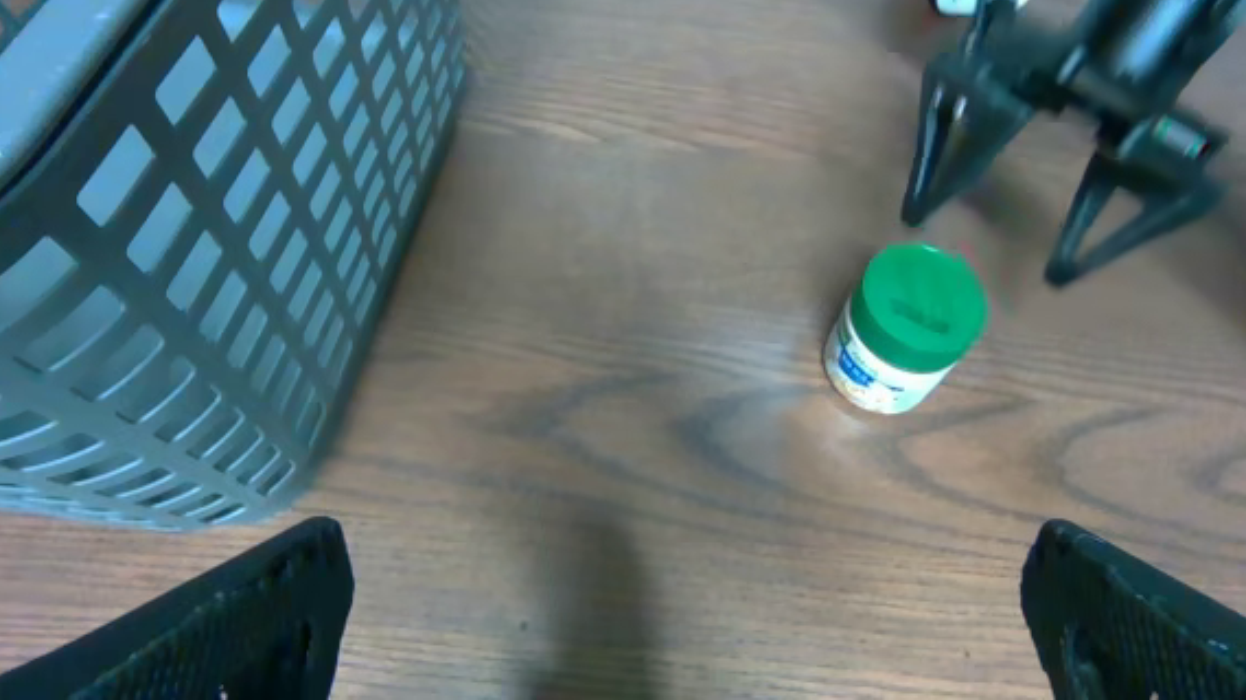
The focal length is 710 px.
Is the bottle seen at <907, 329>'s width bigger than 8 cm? no
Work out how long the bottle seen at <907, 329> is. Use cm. 10.4
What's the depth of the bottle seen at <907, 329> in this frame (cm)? 34.5
